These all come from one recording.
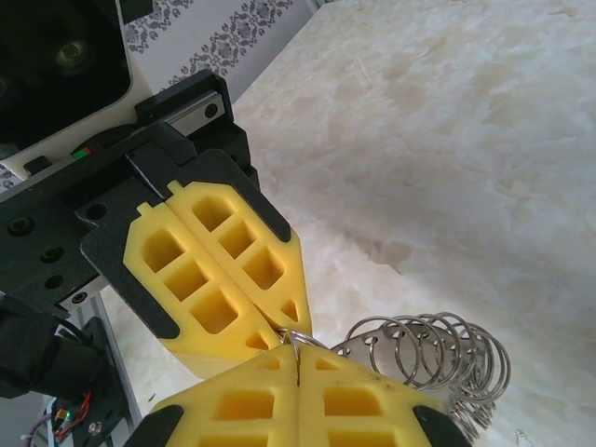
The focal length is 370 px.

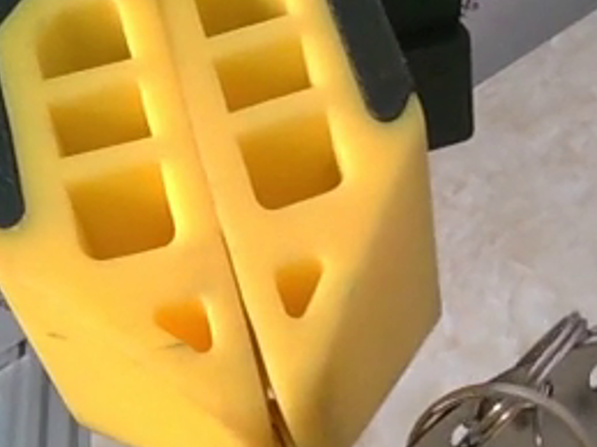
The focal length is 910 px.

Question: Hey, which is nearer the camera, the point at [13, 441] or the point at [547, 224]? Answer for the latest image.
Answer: point at [547, 224]

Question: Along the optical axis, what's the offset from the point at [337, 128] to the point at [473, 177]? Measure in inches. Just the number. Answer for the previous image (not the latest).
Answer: -6.2

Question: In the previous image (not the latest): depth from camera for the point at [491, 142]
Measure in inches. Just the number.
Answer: 12.9

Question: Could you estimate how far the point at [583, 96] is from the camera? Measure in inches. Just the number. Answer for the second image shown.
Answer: 26.2

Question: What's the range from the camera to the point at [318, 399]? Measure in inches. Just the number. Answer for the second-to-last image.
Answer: 2.6

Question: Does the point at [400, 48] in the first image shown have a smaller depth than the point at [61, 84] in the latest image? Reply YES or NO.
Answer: NO

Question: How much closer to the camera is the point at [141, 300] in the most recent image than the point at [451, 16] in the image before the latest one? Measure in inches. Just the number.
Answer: 15.2

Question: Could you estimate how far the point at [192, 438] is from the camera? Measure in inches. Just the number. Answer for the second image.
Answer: 3.8

